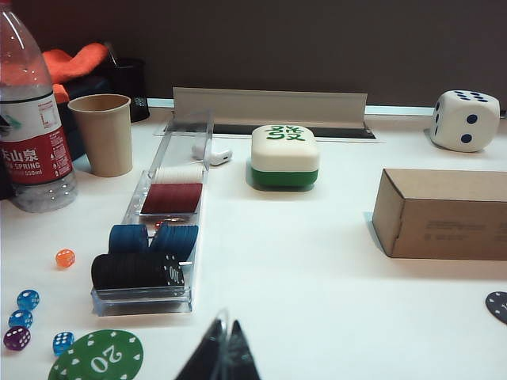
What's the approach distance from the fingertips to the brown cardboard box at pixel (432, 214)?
About 21.6 centimeters.
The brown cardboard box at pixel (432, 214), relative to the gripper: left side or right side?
Right.
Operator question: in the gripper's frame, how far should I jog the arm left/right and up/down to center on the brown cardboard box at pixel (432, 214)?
16.4 centimeters right and 9.9 centimeters down.
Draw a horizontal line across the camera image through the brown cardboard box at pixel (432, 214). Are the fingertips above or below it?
Below.
